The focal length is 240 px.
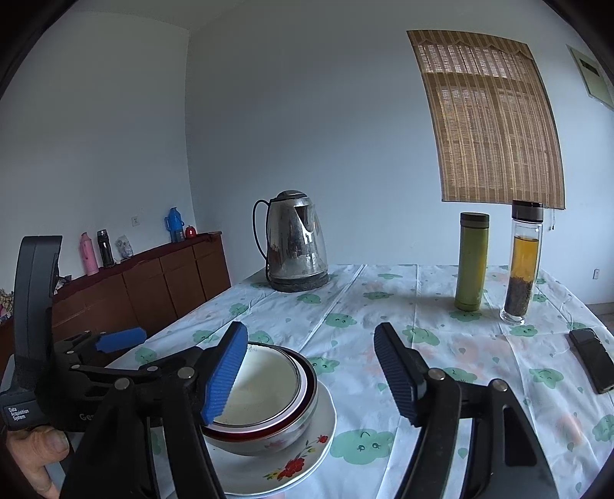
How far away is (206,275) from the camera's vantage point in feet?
7.499

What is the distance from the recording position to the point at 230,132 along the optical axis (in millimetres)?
2035

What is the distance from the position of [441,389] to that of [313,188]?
192.5 centimetres

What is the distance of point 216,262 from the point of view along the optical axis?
2412mm

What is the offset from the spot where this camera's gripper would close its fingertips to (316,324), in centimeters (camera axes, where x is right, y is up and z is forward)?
(1.1, -7.6, 30.1)

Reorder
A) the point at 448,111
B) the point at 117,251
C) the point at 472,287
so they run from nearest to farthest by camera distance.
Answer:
1. the point at 472,287
2. the point at 448,111
3. the point at 117,251

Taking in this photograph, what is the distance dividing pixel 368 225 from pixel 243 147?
4.593 feet

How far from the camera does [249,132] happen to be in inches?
76.84

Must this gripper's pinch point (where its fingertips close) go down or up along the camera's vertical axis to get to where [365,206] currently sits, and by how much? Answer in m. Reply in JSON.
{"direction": "up", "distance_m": 0.481}

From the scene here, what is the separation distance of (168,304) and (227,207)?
115.9 centimetres

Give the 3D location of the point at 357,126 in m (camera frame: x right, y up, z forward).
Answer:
(0.365, 1.054, 1.563)

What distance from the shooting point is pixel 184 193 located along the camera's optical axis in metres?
2.433

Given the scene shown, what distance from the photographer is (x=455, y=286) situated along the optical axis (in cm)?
49.5

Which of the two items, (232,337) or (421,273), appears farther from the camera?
(421,273)

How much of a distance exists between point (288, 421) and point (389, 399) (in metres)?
0.149

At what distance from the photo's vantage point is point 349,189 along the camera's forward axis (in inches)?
69.05

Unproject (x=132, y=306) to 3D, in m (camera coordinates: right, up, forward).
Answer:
(-1.447, -0.343, 1.514)

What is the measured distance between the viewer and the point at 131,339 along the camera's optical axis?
0.604 feet

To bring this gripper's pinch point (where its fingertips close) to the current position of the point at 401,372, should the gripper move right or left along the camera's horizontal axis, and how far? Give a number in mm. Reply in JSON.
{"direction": "right", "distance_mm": 37}

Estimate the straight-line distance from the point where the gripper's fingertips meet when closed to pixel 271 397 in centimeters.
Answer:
13.4

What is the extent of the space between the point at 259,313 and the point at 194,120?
2.799m

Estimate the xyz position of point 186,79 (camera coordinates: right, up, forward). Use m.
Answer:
(-1.632, 2.452, 2.070)

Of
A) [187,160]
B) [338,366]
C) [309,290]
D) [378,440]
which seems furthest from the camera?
[187,160]

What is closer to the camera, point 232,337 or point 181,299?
point 232,337

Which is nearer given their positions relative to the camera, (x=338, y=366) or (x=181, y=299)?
(x=338, y=366)

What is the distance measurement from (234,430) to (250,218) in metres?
2.249

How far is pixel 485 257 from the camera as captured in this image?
0.353 metres
